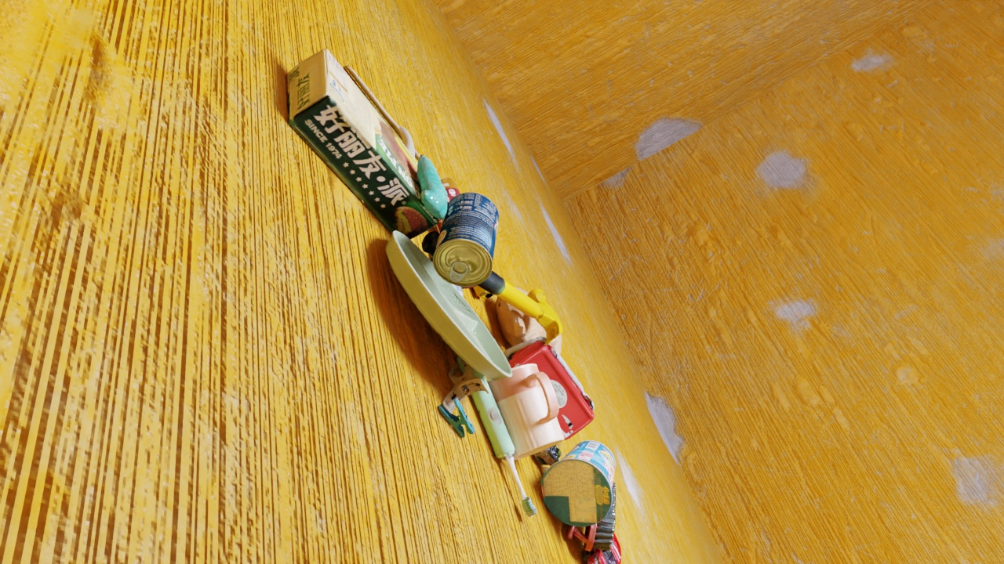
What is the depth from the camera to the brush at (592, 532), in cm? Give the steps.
Opposite edges: (567, 536), (615, 489)
Physical size parallel to the image plane ~ 9.8 cm
Size in pixels = sqrt((615 - 567)**2 + (536 - 489)**2) = 67 px
Focal length ~ 720 px
Distance from the camera = focal length * physical size / size in pixels = 720 * 9.8 / 67 = 105.3 cm
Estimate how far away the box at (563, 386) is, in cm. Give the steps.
Opposite edges: (524, 345), (585, 426)
Physical size parallel to the image plane ~ 16.7 cm
Size in pixels = sqrt((585 - 524)**2 + (426 - 345)**2) = 101 px
Distance from the camera = focal length * physical size / size in pixels = 720 * 16.7 / 101 = 119.0 cm
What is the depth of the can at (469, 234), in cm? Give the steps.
Opposite edges: (483, 195), (456, 285)
Physical size parallel to the image plane ~ 12.2 cm
Size in pixels = sqrt((483 - 456)**2 + (285 - 195)**2) = 94 px
Distance from the camera = focal length * physical size / size in pixels = 720 * 12.2 / 94 = 93.4 cm
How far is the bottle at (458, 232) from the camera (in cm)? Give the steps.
Opposite edges: (461, 193), (461, 286)
Physical size parallel to the image plane ~ 14.6 cm
Size in pixels = 286 - 193 = 93 px
Distance from the camera = focal length * physical size / size in pixels = 720 * 14.6 / 93 = 113.0 cm
